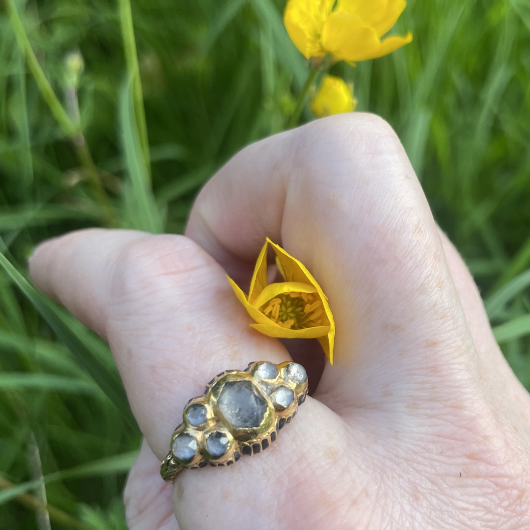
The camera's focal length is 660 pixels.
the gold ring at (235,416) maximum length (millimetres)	20
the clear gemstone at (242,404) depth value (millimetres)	74
